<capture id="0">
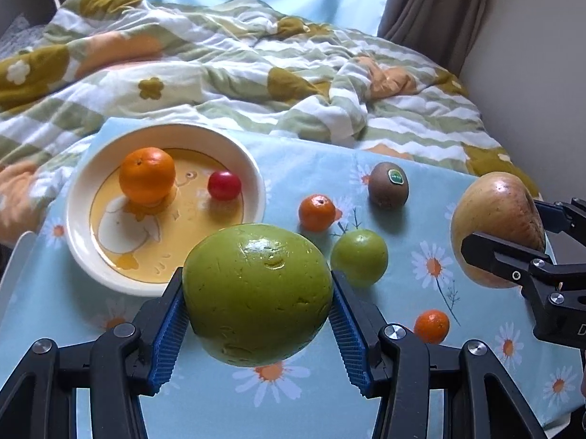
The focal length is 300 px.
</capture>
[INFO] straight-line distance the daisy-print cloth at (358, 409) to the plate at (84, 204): 32.9 centimeters
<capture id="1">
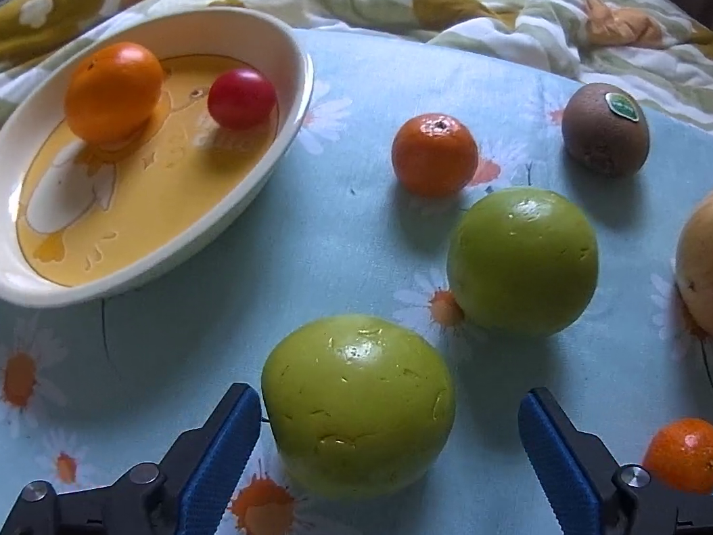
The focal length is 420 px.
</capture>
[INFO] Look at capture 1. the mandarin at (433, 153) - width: 3.7 centimeters
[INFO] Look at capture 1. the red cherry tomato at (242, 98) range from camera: 16.9 centimeters
